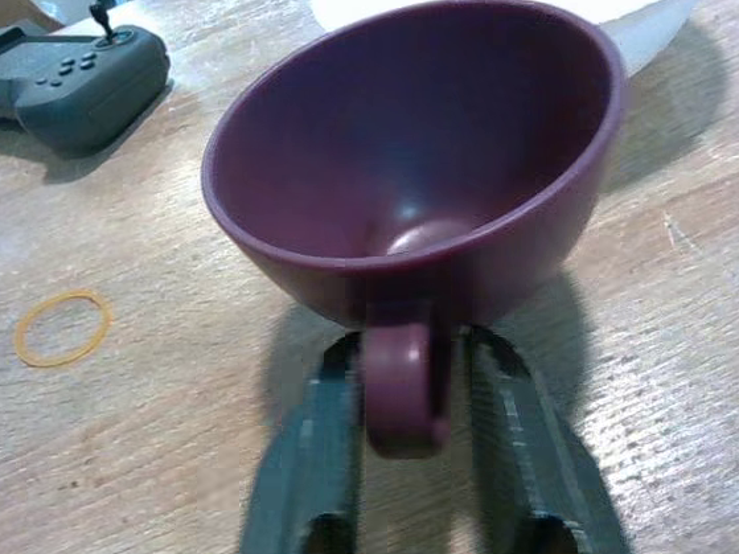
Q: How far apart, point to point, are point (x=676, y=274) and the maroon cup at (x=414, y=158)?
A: Approximately 8.2 cm.
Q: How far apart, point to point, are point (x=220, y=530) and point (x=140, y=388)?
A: Approximately 6.3 cm.
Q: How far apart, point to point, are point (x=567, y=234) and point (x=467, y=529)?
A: Approximately 7.5 cm.
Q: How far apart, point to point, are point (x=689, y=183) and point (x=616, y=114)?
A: Approximately 9.6 cm.
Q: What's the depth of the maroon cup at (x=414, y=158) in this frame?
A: Its depth is about 16.3 cm.
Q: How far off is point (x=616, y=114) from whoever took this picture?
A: Its depth is about 9.1 cm.
